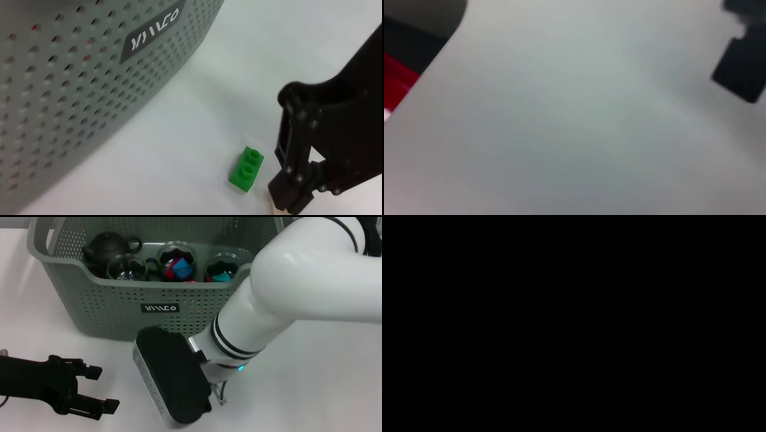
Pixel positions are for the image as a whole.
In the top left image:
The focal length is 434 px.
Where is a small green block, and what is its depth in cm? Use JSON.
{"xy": [247, 168], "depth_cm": 30.8}
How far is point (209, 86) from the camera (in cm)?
36.9
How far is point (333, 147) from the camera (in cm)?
22.7
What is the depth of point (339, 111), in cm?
21.9
